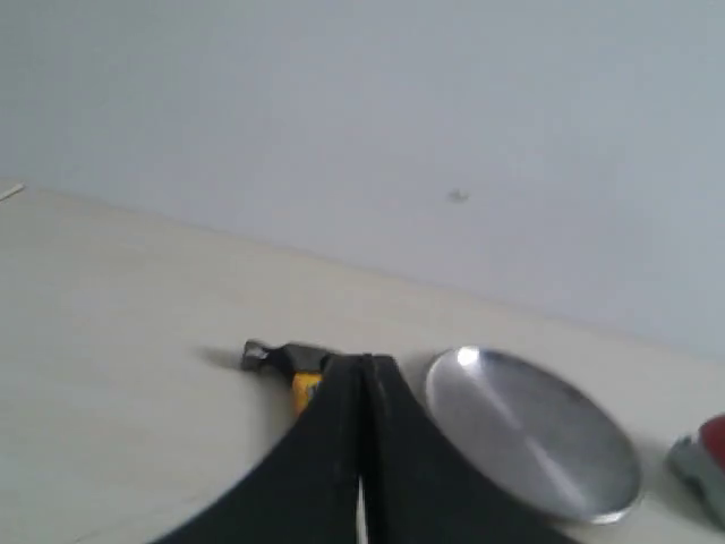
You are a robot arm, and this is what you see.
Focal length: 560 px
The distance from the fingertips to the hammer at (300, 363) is 367 mm.
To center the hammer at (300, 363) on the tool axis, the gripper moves 53 mm left and 188 mm down.
